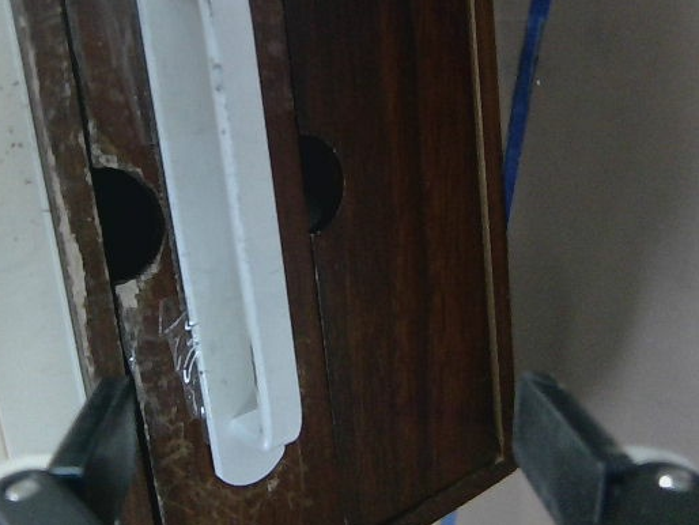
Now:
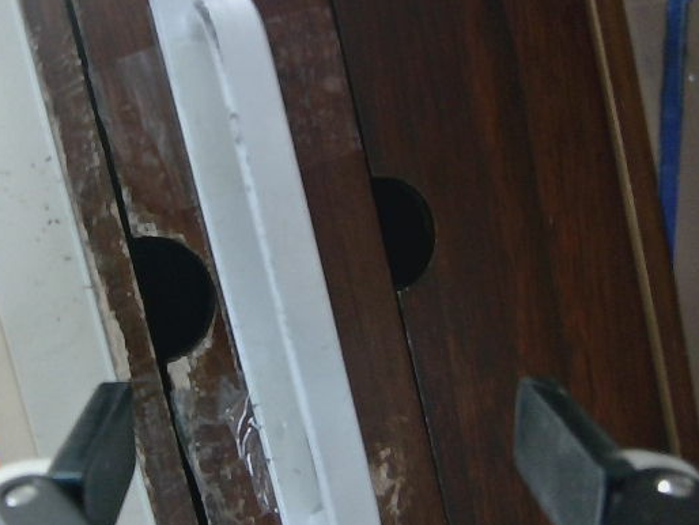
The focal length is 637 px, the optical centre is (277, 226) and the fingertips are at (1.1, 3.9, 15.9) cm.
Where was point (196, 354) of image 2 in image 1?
[144, 278]
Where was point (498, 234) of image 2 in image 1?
[389, 192]
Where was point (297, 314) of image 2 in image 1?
[255, 243]
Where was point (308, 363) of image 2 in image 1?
[259, 284]
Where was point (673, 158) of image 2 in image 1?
[517, 144]
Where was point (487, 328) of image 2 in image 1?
[375, 269]
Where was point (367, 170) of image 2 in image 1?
[296, 128]
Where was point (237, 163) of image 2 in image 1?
[212, 109]
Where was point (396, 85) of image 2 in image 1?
[325, 56]
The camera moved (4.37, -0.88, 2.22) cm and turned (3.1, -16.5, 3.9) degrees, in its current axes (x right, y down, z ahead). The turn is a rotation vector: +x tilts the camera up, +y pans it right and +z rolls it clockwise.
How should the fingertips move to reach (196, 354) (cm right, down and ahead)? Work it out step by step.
Same point in image 1: (144, 278)
Lens distortion: small
Corrected for the turn = (144, 278) rotated by (-3.1, 16.5, -3.9) degrees = (334, 315)
Shift in x = 334 − 196 = 138 px
Pixels from centre = 334 − 277 = 57 px
Depth = (focal length × move right − pixels from centre × move ahead) / shift = (637 × 4.37 − 57 × 2.22) / 138 = (2783.69 − 126.54) / 138 = 2657.15 / 138 = 19.3 cm
Right of the camera = (x − centre x) × depth / focal length = (196 − 277) × 19.3 / 637 = -2.5 cm
Down from the camera = (y − centre y) × depth / focal length = (354 − 226) × 19.3 / 637 = 3.9 cm
Offset = (right, down, depth) − fingertips = (-2.5, 3.9, 19.3) − (1.1, 3.9, 15.9) = (-3.6, 0.0, 3.4) cm
Is that point where the fingertips would close? no
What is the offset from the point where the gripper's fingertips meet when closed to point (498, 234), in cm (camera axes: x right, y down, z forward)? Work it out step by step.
Same point in image 1: (389, 192)
Lens distortion: small
Corrected for the turn = (389, 192) rotated by (-3.1, 16.5, -3.9) degrees = (592, 210)
Shift in x = 592 − 498 = 94 px
Pixels from centre = 592 − 277 = 315 px
Depth = (focal length × move right − pixels from centre × move ahead) / shift = (637 × 4.37 − 315 × 2.22) / 94 = (2783.69 − 699.3) / 94 = 2084.39 / 94 = 22.2 cm
Right of the camera = (x − centre x) × depth / focal length = (498 − 277) × 22.2 / 637 = 7.7 cm
Down from the camera = (y − centre y) × depth / focal length = (234 − 226) × 22.2 / 637 = 0.3 cm
Offset = (right, down, depth) − fingertips = (7.7, 0.3, 22.2) − (1.1, 3.9, 15.9) = (6.6, -3.6, 6.3) cm
Is that point where the fingertips would close? no
